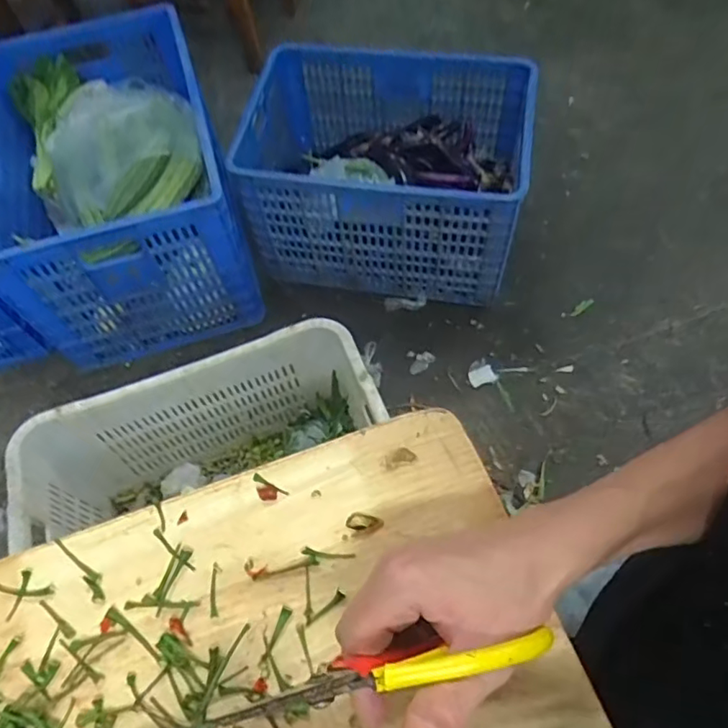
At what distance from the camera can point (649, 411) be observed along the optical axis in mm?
1233

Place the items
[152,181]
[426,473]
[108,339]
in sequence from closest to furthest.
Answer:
[426,473], [152,181], [108,339]

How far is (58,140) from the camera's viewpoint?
52.03 inches

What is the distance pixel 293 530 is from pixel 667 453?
0.254 metres

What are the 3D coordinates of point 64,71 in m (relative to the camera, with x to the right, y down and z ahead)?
(-0.703, -0.686, 1.358)

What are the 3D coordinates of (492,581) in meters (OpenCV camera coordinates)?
(0.066, 0.111, 0.296)

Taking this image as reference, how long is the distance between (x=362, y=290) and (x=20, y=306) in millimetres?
736

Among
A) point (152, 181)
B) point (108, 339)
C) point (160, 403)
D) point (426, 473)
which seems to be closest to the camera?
point (426, 473)

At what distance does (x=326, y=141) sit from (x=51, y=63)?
67.7cm

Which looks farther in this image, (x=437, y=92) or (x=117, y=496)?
(x=437, y=92)

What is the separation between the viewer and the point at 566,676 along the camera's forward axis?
353 mm

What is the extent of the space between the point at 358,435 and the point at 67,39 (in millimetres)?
1487

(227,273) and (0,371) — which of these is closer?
(227,273)

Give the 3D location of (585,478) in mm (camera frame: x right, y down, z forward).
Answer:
(443, 229, 1154)

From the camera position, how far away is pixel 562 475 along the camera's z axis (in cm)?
115.6

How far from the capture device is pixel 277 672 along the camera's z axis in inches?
14.42

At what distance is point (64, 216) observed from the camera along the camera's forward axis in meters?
1.352

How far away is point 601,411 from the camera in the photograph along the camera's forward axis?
123.1 cm

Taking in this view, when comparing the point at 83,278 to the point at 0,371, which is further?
the point at 0,371

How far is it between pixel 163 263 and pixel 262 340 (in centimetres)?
30.8

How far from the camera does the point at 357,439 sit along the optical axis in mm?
435

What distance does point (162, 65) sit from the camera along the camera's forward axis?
145.0cm

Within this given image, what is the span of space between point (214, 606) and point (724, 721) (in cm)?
31.0
